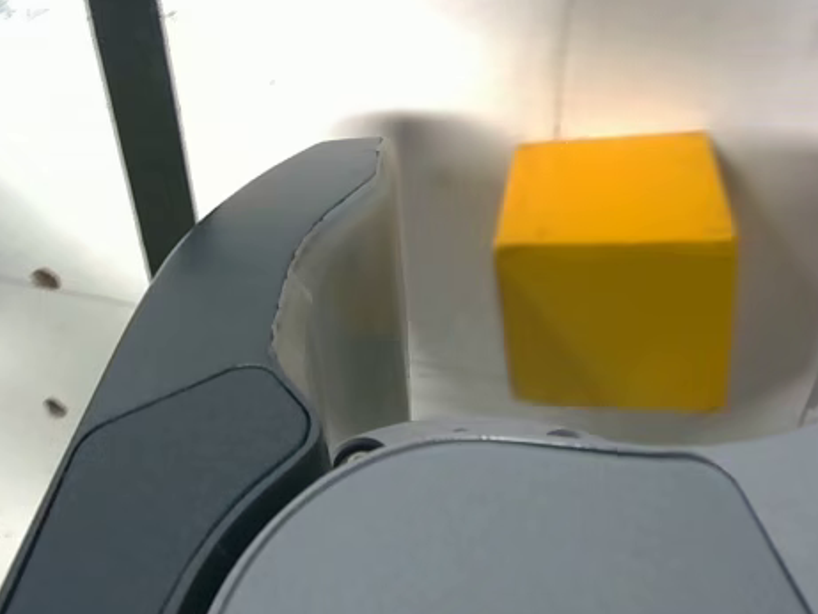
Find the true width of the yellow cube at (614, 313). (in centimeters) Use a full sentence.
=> A gripper closing on the yellow cube at (614, 313) needs an opening of about 3.9 cm.
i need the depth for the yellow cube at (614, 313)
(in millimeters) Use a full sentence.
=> The yellow cube at (614, 313) has a depth from the camera of 123 mm.
